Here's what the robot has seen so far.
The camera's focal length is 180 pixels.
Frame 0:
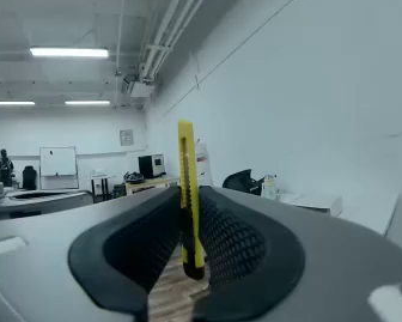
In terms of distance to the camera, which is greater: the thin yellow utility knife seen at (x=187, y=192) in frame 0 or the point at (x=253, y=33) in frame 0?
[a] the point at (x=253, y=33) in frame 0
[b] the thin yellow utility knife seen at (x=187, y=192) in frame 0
a

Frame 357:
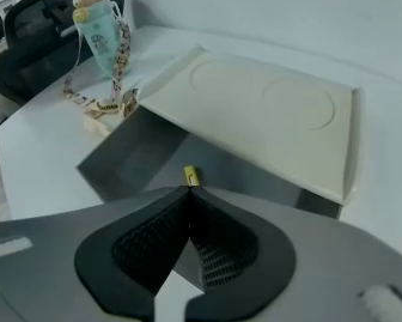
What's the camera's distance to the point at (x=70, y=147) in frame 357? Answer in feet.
1 ft

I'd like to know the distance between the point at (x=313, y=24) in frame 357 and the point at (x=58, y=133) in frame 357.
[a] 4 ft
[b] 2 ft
b

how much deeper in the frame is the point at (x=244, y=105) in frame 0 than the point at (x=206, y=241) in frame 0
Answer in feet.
5 ft

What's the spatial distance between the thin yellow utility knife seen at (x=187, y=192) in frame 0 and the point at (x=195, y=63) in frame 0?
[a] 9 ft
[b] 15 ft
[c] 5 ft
a

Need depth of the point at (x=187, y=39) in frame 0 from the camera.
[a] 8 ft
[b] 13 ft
a

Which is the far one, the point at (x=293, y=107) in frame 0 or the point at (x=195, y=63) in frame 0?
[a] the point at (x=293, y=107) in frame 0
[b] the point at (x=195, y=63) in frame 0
b

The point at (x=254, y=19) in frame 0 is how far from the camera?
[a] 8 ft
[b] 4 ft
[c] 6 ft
b

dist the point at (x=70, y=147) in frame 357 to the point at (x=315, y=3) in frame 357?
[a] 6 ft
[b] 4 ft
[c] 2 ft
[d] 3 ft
c

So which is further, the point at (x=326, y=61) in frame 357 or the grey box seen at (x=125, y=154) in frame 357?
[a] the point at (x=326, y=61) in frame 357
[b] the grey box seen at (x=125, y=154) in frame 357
a

